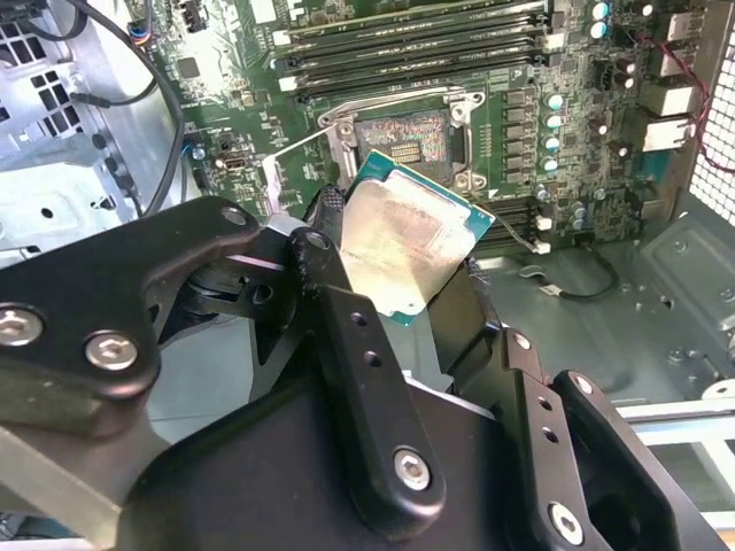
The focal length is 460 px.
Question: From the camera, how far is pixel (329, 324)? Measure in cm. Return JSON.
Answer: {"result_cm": 8.2}

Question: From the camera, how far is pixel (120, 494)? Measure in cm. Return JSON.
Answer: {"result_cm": 5.5}

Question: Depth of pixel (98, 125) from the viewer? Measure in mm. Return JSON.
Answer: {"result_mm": 302}

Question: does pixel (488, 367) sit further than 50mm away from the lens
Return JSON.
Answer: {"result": true}

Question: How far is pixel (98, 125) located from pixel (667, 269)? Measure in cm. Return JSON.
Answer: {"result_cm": 36.8}

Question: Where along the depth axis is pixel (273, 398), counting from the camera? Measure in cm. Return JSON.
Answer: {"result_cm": 7.1}

